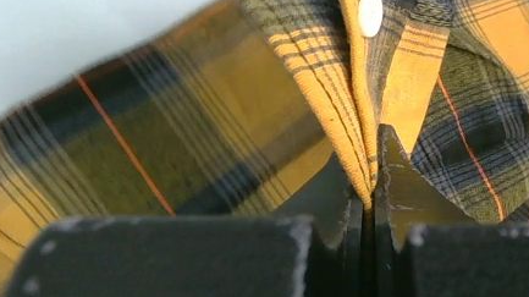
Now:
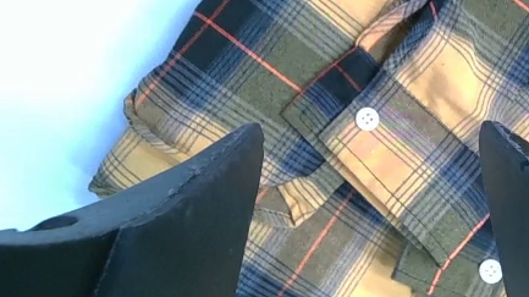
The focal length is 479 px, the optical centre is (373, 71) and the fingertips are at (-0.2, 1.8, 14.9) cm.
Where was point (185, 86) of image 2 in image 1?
[19, 136]
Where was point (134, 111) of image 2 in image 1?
out of view
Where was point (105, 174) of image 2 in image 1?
out of view
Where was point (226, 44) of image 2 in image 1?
[84, 107]
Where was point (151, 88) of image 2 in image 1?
out of view
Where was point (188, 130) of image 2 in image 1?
[0, 190]
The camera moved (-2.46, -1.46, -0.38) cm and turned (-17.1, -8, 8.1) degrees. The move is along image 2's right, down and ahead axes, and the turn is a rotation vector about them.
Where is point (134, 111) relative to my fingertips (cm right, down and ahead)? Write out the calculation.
Match in image 1: out of view, so can't triangulate
Depth ≈ 23.9 cm
Right of the camera ≈ -12.1 cm
Down from the camera ≈ 2.1 cm
Offset = (right, down, depth) − fingertips = (-12.1, 2.1, 23.9) − (-0.2, 1.8, 14.9) = (-11.9, 0.3, 9.0) cm
Between the fingers? no
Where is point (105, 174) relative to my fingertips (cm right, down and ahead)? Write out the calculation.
Match in image 1: out of view, so can't triangulate
Depth ≈ 24.3 cm
Right of the camera ≈ -13.8 cm
Down from the camera ≈ 5.3 cm
Offset = (right, down, depth) − fingertips = (-13.8, 5.3, 24.3) − (-0.2, 1.8, 14.9) = (-13.6, 3.5, 9.4) cm
Between the fingers? no
